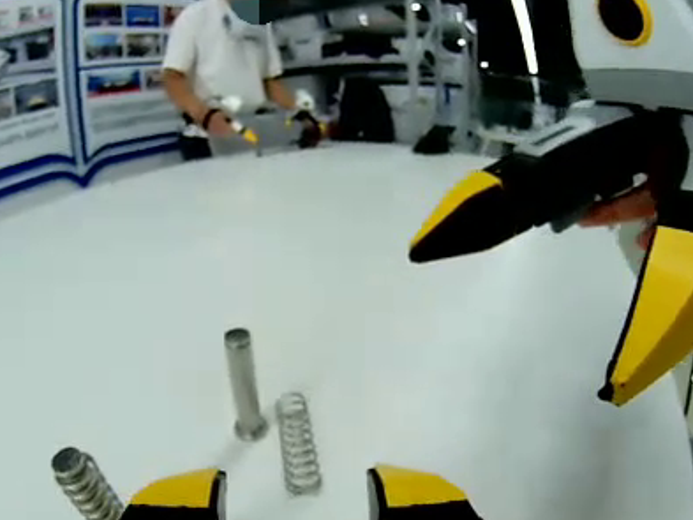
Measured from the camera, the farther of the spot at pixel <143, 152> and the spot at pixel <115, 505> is the spot at pixel <143, 152>.
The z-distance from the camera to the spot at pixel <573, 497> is 0.126 m.
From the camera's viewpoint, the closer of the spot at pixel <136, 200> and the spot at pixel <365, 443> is the spot at pixel <365, 443>.
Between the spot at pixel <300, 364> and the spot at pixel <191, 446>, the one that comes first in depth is the spot at pixel <191, 446>.
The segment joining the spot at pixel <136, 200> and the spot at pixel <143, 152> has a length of 1.782 m.
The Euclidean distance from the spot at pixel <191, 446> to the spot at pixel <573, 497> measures 0.189 m.
